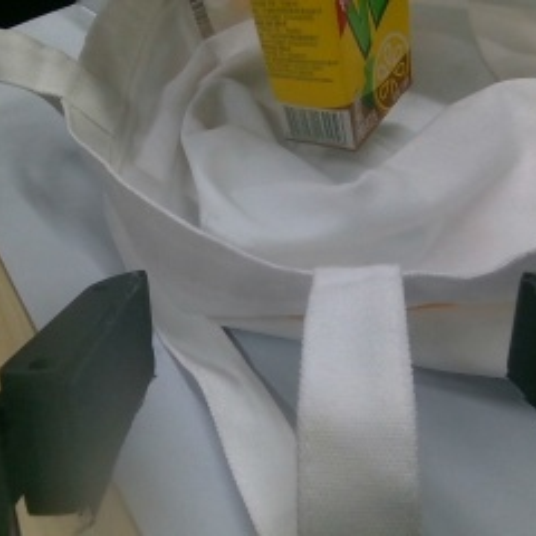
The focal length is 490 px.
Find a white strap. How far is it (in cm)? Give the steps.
Position in the image: (358, 474)
Edges: (300, 400), (414, 400)
Apparent size = 414 − 300 = 114 px
True size ≈ 1.7 cm
Depth = focal length × true size ÷ apparent size = 490 × 1.7 ÷ 114 = 7.3 cm
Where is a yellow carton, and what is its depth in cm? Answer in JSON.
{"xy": [336, 41], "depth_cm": 18.7}
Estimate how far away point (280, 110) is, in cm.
26.9
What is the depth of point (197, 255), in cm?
15.4
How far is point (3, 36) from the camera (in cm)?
21.9
